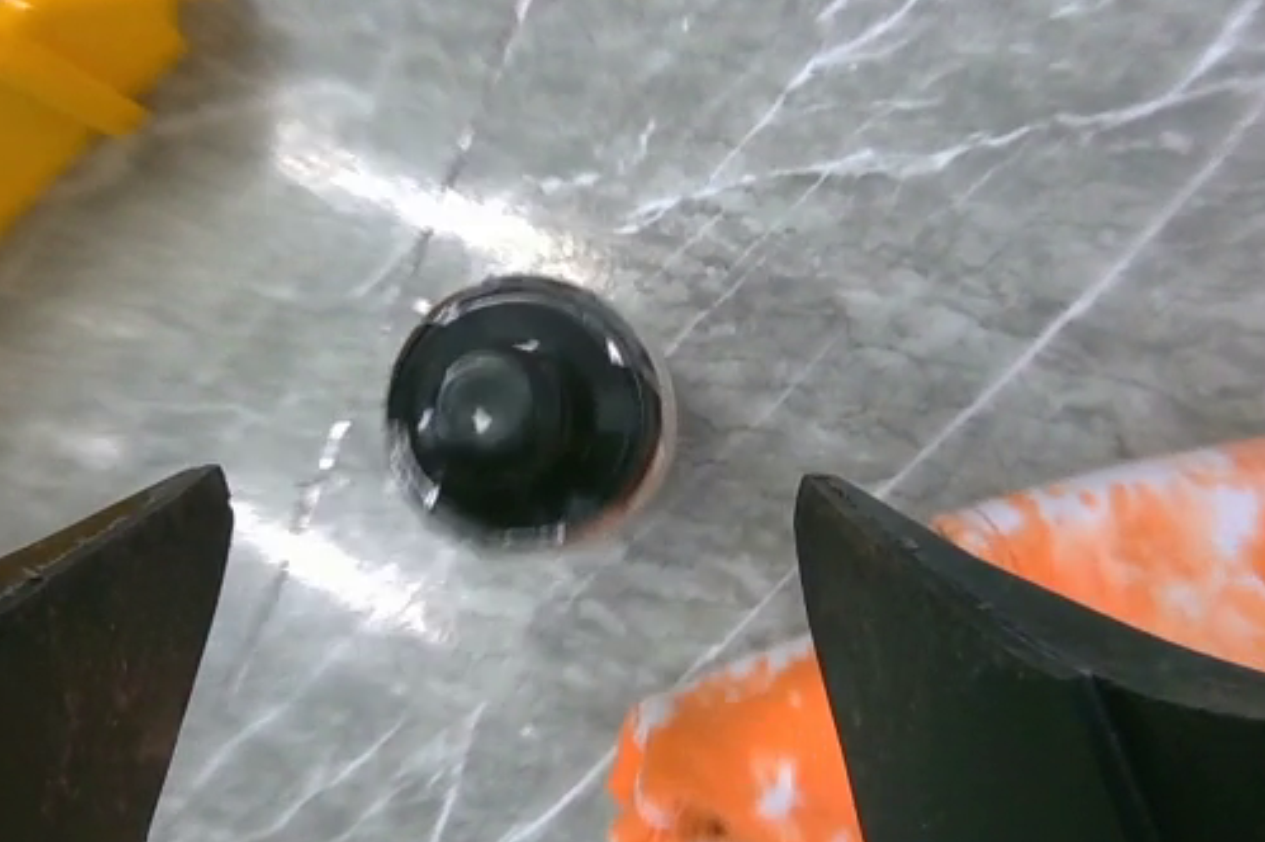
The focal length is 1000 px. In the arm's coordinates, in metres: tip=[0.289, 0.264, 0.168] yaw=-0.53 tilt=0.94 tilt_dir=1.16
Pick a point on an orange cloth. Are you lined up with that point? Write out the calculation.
Orange cloth: pixel (1207, 549)
Spot straight below the gripper: (541, 485)
Gap right in the image ≈ 0.153 m
Gap up in the image ≈ -0.019 m
Image right, in the arm's axes = (cos(yaw), sin(yaw)) = (cos(-0.53), sin(-0.53)) = (0.863, -0.506)
Image up, in the arm's axes = (-sin(yaw), cos(yaw)) = (0.506, 0.863)
Move = gap right × image right + gap up × image up = 0.153 × (0.863, -0.506) + (-0.019) × (0.506, 0.863) = (0.122, -0.094) m
New position = tip + move = (0.289, 0.264) + (0.122, -0.094) = (0.411, 0.170) m
Length of the move = √(0.122² + (-0.094)²) = 0.154 m
Lined up (within 0.02 m)? 0.154 ≥ 0.02, so no
